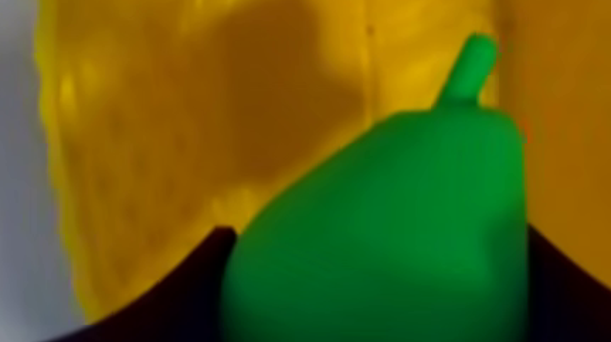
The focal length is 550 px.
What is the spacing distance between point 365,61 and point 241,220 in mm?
88

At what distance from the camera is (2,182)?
0.261m

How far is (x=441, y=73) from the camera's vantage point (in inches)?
9.01

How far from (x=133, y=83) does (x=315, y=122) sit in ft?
0.304

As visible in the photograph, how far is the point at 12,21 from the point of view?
242mm

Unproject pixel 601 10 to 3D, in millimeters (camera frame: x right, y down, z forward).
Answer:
(101, -55, 163)

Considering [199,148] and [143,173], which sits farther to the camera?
[199,148]

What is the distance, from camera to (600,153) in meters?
0.180

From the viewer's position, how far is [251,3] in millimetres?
220

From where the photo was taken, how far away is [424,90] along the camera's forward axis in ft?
0.758

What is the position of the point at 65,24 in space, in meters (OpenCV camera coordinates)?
(-0.062, -0.036, 0.128)

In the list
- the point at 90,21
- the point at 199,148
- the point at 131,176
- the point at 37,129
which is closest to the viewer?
the point at 90,21

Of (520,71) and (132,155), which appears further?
(520,71)

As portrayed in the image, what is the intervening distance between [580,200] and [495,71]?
0.069m

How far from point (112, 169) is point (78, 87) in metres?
0.028

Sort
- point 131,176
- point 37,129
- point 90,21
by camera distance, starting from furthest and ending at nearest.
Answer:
point 37,129, point 131,176, point 90,21

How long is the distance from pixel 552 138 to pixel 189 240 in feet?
0.497

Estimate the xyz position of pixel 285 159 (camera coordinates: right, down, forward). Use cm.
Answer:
(-0.9, -0.5, 24.1)

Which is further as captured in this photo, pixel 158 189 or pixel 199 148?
pixel 199 148

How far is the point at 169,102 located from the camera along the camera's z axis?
19.0 centimetres

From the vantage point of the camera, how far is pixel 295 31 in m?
0.225

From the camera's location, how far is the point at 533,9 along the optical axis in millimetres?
203

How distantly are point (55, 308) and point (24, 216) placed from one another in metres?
0.053
